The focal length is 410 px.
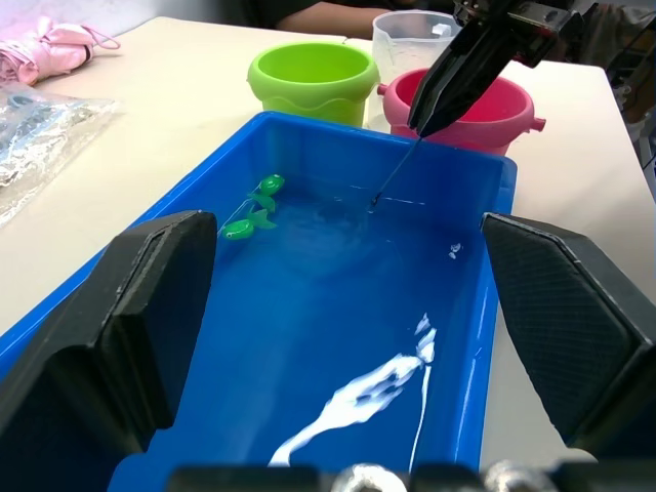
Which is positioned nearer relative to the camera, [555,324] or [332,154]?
[555,324]

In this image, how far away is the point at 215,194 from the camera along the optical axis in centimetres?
26.5

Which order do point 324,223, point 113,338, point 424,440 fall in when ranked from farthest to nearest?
point 324,223
point 424,440
point 113,338

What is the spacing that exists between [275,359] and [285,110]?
0.208 meters

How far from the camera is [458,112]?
0.248m

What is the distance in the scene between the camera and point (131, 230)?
75 mm

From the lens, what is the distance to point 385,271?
270 millimetres

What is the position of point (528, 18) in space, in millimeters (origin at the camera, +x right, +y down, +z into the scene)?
(106, -118, 209)

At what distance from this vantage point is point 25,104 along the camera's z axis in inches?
16.76

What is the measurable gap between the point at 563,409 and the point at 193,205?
220 mm

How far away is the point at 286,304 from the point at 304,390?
58 mm

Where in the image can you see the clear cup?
(410,35)

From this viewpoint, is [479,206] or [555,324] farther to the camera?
[479,206]

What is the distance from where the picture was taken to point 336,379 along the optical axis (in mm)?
212

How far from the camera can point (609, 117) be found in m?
0.467

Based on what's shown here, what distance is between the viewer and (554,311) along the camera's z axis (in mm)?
71

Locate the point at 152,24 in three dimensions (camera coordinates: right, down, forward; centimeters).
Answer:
(-32.8, -41.4, 75.2)

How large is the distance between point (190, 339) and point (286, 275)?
7.58 inches
